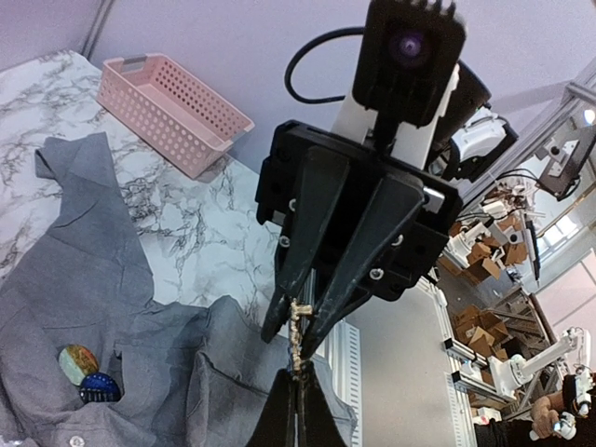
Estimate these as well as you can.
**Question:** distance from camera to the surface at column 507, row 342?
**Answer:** 257.1 cm.

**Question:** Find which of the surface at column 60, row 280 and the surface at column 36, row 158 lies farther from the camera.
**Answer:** The surface at column 36, row 158.

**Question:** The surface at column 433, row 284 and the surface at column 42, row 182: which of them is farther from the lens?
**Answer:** The surface at column 433, row 284.

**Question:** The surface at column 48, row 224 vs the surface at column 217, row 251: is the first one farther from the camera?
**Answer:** No.

